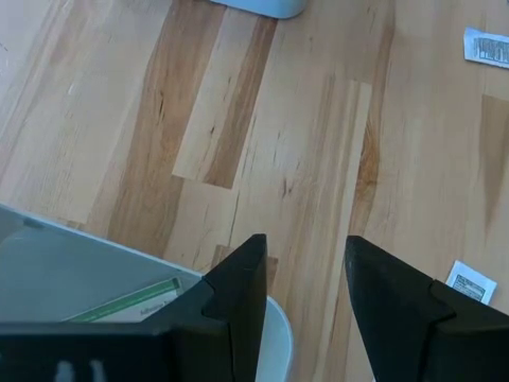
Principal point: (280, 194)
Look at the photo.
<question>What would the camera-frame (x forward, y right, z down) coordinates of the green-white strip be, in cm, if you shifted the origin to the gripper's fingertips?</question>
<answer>(11.1, -8.2, 4.0)</answer>
